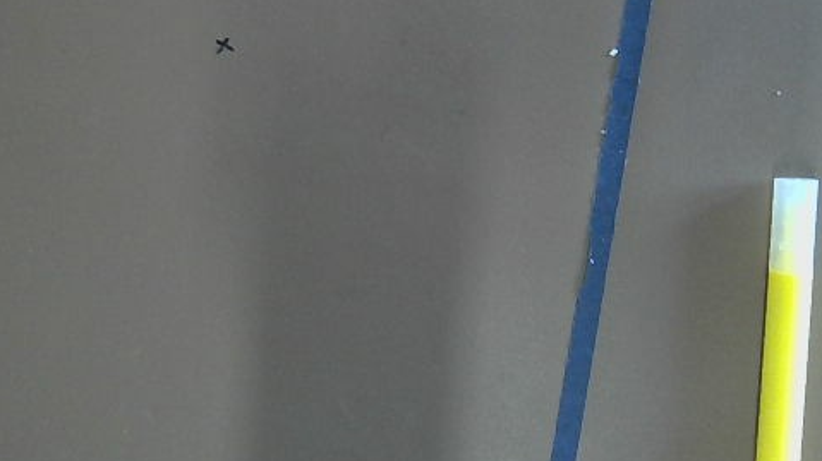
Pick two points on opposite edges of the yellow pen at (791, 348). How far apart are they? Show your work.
Physical size ≈ 1.6 cm
Endpoints: (764, 347), (807, 350)
Size in pixels = sqrt((807 - 764)^2 + (350 - 347)^2) = 43 px
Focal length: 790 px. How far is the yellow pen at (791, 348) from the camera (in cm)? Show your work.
Depth = focal length * physical size / size in pixels = 790 * 1.6 / 43 = 29.4 cm
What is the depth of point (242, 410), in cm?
34.3
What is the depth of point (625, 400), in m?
0.318
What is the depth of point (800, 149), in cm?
30.1
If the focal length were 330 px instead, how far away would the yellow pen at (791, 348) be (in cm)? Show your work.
Depth = focal length * physical size / size in pixels = 330 * 1.6 / 43 = 12.3 cm
